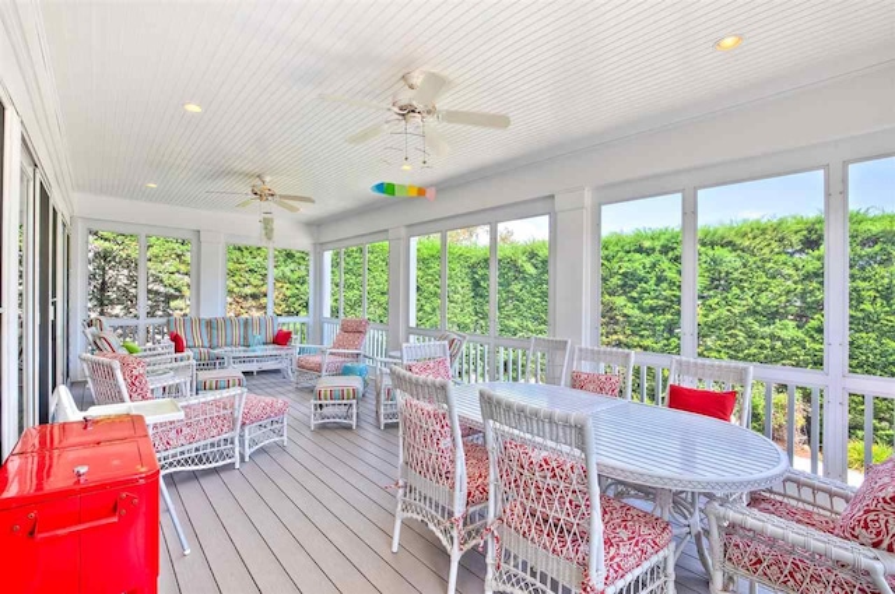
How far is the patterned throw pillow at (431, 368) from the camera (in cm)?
341.3
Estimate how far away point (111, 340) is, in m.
4.28
